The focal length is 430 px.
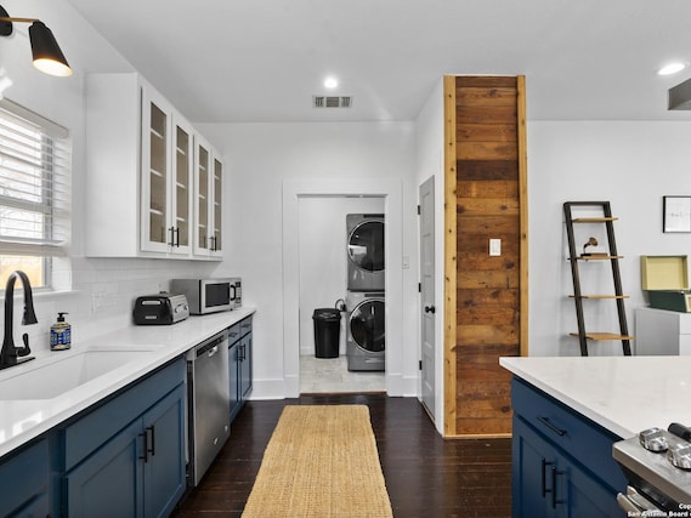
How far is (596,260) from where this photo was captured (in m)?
4.03

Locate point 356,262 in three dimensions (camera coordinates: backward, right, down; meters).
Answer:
(-4.96, 0.13, 0.04)

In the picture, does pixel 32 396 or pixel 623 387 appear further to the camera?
pixel 32 396

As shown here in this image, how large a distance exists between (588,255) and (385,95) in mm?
2319

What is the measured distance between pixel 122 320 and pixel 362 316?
2717 mm

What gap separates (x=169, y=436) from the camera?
1992 mm

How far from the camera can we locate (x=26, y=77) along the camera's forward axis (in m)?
1.93

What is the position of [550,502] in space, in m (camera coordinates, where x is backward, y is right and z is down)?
(-1.38, 0.66, 0.79)

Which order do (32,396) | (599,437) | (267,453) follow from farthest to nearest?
(267,453)
(32,396)
(599,437)

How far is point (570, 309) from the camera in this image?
4108 mm

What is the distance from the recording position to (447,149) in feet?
10.0

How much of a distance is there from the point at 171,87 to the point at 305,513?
313 centimetres

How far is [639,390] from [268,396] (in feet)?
10.9

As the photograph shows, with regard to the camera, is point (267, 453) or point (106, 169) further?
point (267, 453)

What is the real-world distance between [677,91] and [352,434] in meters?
2.71

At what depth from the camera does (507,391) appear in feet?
10.2

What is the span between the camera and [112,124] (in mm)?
2323

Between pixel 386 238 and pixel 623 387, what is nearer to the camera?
pixel 623 387

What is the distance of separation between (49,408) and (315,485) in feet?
5.35

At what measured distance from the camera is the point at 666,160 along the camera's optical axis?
4.19m

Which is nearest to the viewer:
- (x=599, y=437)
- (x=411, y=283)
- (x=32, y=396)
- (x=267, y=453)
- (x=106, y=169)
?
(x=599, y=437)

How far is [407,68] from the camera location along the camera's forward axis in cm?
302

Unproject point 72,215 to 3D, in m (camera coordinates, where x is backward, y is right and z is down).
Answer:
(-2.22, -1.43, -0.23)
